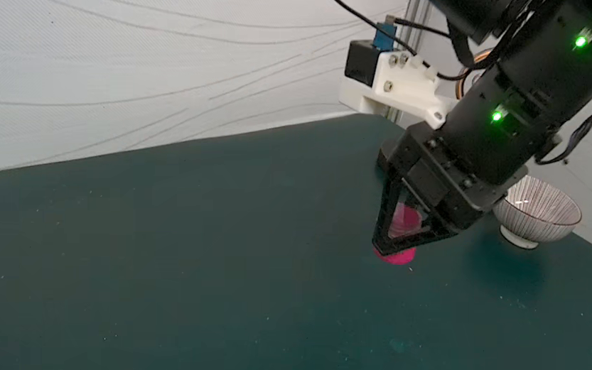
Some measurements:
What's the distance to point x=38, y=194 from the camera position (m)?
approx. 0.493 m
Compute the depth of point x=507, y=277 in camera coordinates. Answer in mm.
approx. 514 mm
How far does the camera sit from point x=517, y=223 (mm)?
approx. 546 mm
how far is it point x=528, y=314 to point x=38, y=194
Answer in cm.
approx. 49.7 cm
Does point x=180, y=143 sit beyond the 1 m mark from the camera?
no
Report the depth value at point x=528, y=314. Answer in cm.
approx. 46.9 cm
